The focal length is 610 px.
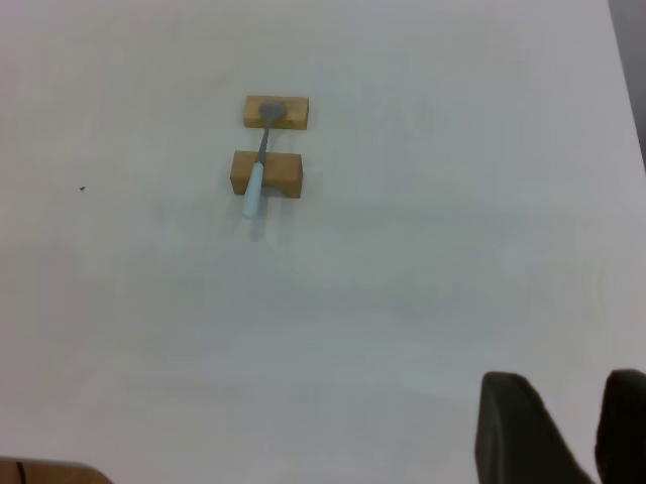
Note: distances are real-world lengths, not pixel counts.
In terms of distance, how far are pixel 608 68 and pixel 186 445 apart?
1.766 ft

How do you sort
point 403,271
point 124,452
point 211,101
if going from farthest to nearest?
point 211,101
point 403,271
point 124,452

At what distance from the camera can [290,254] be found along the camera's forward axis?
52.4 centimetres

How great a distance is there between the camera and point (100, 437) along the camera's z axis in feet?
1.479

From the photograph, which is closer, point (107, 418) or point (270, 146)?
point (107, 418)

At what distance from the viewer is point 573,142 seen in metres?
0.581

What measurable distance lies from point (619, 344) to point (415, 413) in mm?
171

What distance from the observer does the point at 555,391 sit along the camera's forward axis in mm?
465

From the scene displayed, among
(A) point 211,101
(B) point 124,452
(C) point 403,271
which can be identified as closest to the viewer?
(B) point 124,452

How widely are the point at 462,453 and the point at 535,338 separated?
0.361 feet

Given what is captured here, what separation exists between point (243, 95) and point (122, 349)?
0.277 m

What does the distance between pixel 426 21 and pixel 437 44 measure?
36 millimetres

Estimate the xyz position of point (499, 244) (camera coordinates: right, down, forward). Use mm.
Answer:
(155, -2, 527)

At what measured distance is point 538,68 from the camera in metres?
0.628

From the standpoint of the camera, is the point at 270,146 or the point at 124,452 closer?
the point at 124,452

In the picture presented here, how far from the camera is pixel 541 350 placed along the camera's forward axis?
1.576 ft

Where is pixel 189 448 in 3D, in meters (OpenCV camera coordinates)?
(-0.093, 0.145, 0.446)

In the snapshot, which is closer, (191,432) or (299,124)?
(191,432)

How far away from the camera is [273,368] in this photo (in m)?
0.475

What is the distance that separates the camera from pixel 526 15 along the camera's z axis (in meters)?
0.666

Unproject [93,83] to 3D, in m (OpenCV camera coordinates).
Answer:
(-0.225, -0.165, 0.621)

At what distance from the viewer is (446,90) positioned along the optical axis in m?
0.614
